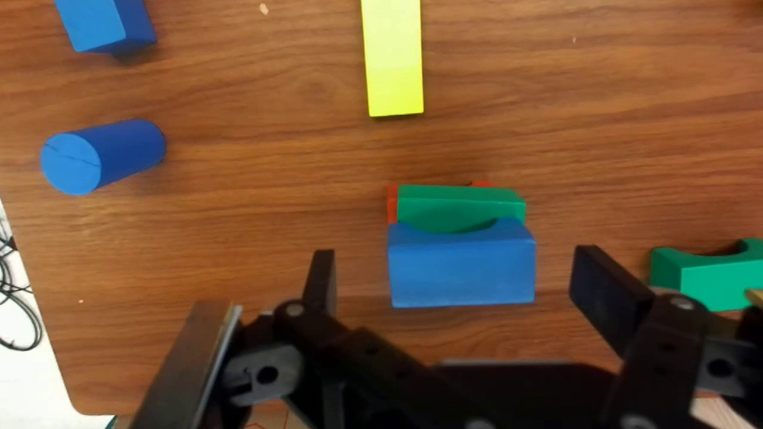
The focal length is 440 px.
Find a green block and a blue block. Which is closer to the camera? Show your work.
Green block: pixel (441, 209), depth ~ 20.6 cm
Blue block: pixel (470, 269), depth ~ 18.1 cm
Comparison: 18.1 < 20.6
Closer: blue block
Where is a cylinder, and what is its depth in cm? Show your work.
Location: (91, 157)
Edge pixels: (42, 170), (165, 145)
Size in the image = sqrt((165 - 42)**2 + (170 - 145)**2) = 126 px
Real size ~ 6.5 cm
Distance = focal length * real size / size in the image = 440 * 6.5 / 126 = 22.7 cm
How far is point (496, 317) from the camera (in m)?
0.298
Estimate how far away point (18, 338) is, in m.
0.417
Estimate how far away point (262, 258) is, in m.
0.290
